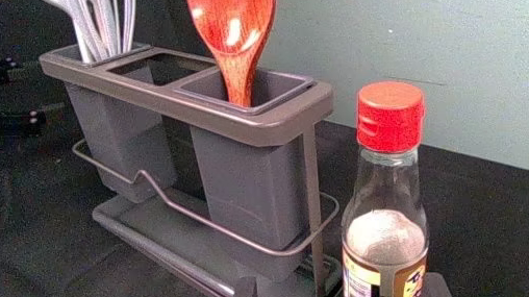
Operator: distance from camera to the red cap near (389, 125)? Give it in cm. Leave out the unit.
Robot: 17.4
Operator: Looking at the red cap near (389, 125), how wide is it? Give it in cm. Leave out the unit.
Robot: 2.8
